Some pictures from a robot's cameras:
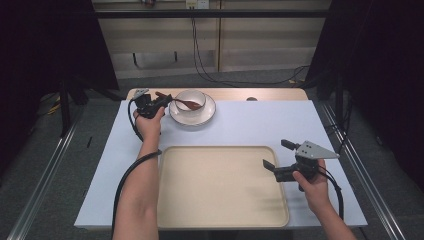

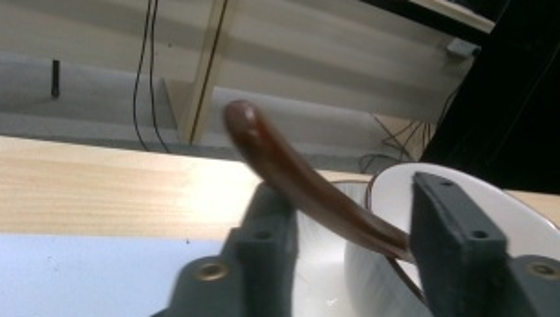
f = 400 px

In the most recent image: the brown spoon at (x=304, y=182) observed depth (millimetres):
84
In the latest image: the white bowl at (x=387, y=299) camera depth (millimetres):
123
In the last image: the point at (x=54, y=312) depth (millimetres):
148
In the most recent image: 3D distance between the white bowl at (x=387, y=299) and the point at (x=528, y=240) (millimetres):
103
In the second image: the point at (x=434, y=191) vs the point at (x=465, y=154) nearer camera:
point at (x=434, y=191)
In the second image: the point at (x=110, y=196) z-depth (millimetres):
236
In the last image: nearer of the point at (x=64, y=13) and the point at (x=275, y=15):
point at (x=64, y=13)
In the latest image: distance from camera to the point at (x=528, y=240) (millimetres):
180
